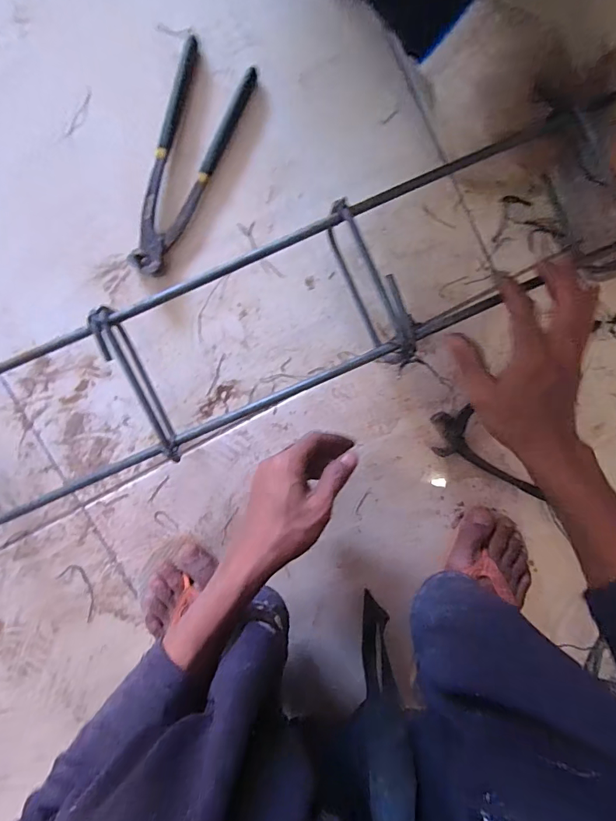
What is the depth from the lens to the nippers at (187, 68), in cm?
41.0
